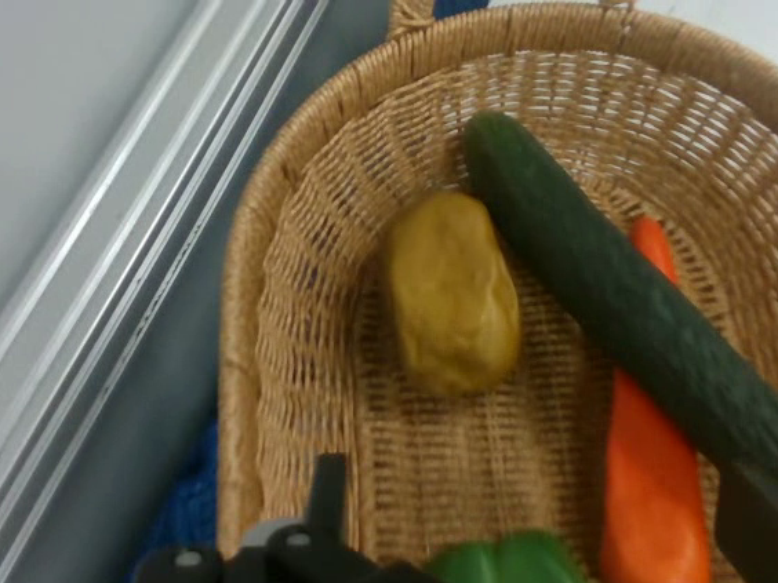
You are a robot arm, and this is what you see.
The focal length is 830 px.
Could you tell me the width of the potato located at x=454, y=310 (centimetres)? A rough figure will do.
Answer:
approx. 5cm
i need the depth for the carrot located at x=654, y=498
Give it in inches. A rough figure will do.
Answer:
approx. 13in
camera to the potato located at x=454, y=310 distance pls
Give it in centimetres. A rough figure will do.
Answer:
approx. 34cm
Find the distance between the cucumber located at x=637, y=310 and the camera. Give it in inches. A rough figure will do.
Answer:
approx. 13in
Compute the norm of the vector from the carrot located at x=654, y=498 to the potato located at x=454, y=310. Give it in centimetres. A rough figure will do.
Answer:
approx. 11cm
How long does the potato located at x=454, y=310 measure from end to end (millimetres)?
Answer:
approx. 88mm
